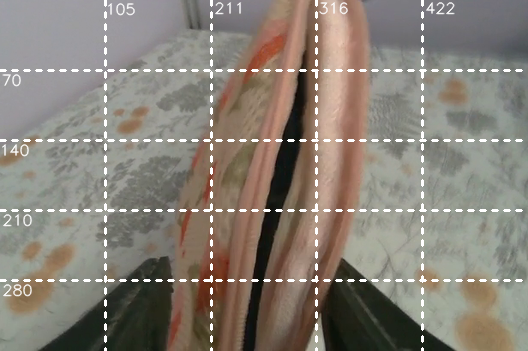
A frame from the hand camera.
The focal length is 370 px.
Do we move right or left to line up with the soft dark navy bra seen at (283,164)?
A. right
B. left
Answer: A.
